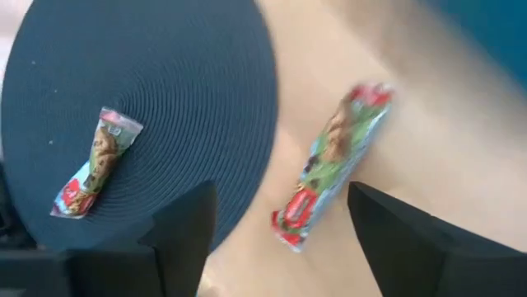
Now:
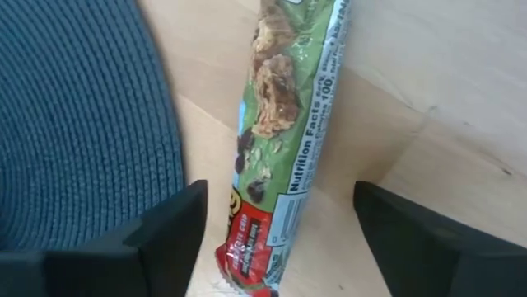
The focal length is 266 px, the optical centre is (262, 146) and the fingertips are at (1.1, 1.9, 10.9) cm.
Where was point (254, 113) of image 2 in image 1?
[324, 148]
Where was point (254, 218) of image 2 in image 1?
[310, 195]
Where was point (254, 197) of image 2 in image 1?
[312, 186]
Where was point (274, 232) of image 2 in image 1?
[317, 205]
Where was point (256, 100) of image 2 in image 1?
[327, 143]
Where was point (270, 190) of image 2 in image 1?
[322, 184]
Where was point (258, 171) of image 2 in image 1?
[318, 174]
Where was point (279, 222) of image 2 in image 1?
[320, 201]
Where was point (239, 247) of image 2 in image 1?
[294, 208]
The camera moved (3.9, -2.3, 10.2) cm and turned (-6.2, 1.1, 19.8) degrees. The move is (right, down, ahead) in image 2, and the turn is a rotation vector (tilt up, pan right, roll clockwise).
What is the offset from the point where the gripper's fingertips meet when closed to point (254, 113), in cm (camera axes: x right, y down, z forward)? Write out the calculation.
Match in image 1: (324, 148)
Lens distortion: small
With the camera's turn undone = (324, 148) rotated by (6.2, -1.1, -19.8) degrees = (311, 99)
Disparity in x = 311 − 254 = 57 px
Pixels from centre = 311 − 262 = 49 px
Depth = (focal length × move right − pixels from centre × move ahead) / disparity = (266 × 3.9 − 49 × 10.2) / 57 = (1037.4 − 499.8) / 57 = 537.6 / 57 = 9.4 cm
Right of the camera = (x − centre x) × depth / focal length = (254 − 262) × 9.4 / 266 = -0.3 cm
Down from the camera = (y − centre y) × depth / focal length = (113 − 146) × 9.4 / 266 = -1.2 cm
From the fingertips = (right, down, depth) − fingertips = (-0.3, -1.2, 9.4) − (1.1, 1.9, 10.9) = (-1.4, -3.1, -1.5) cm
Would the fingertips close on that exact spot? no
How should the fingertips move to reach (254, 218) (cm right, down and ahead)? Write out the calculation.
Match in image 1: (310, 195)
Lens distortion: small
With the camera's turn undone = (310, 195) rotated by (6.2, -1.1, -19.8) degrees = (313, 148)
Disparity in y = 148 − 218 = -70 px
Pixels from centre = 148 − 146 = 2 px
Depth = (focal length × move down − pixels from centre × move ahead) / disparity = (266 × (-2.3) − 2 × 10.2) / (-70) = (-611.8 − 20.4) / (-70) = -632.2 / (-70) = 9.0 cm
Right of the camera = (x − centre x) × depth / focal length = (254 − 262) × 9.0 / 266 = -0.3 cm
Down from the camera = (y − centre y) × depth / focal length = (218 − 146) × 9.0 / 266 = 2.4 cm
From the fingertips = (right, down, depth) − fingertips = (-0.3, 2.4, 9.0) − (1.1, 1.9, 10.9) = (-1.4, 0.5, -1.9) cm
Would the fingertips close on that exact spot? yes
